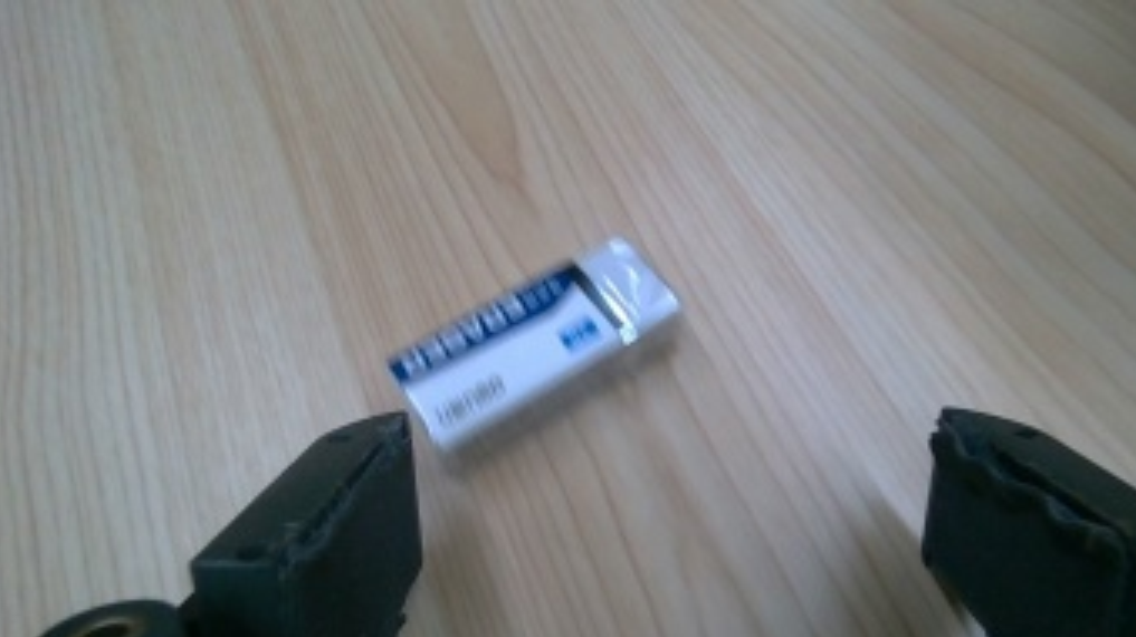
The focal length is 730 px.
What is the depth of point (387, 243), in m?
0.131
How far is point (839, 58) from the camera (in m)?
0.156
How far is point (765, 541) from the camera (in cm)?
10.4
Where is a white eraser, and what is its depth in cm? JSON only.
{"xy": [527, 343], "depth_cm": 11.2}
